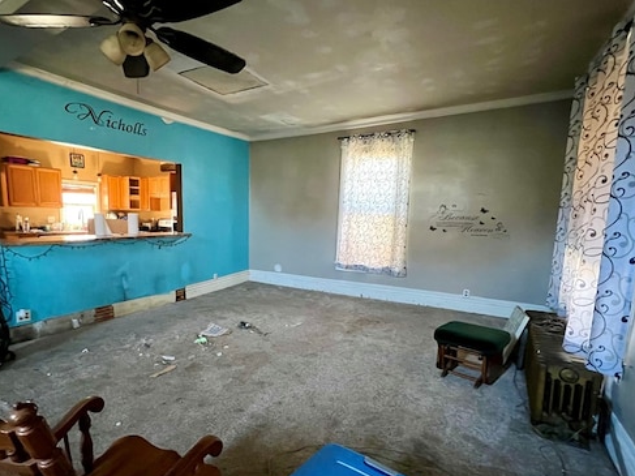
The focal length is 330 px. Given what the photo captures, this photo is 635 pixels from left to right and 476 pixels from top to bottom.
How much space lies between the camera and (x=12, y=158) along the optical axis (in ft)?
14.7

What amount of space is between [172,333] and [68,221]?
403 cm

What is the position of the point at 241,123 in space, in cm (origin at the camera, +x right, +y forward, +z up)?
(-117, 488, 169)

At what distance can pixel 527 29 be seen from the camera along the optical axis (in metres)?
2.63

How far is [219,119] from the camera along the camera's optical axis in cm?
465

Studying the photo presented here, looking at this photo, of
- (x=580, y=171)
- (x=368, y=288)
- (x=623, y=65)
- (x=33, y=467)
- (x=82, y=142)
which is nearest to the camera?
(x=33, y=467)

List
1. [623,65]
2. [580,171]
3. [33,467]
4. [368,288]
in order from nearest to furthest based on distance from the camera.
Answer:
[33,467]
[623,65]
[580,171]
[368,288]

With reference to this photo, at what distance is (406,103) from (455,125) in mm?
766

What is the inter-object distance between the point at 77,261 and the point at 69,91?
176cm

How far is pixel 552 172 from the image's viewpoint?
13.4ft

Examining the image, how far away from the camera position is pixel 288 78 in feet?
10.9

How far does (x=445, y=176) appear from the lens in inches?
180

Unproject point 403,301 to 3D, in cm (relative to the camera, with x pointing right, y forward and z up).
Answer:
(120, 483, -95)

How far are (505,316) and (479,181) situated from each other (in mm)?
1707

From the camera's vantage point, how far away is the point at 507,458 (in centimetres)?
178

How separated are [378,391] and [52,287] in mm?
3341

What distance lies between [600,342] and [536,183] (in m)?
2.71

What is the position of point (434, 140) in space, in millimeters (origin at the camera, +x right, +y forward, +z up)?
(1498, 4614, 1264)

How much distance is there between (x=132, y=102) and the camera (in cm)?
376

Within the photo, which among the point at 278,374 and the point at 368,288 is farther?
the point at 368,288

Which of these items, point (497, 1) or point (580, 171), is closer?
point (497, 1)

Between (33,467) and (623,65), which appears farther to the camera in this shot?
(623,65)

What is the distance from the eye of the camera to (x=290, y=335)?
333 cm
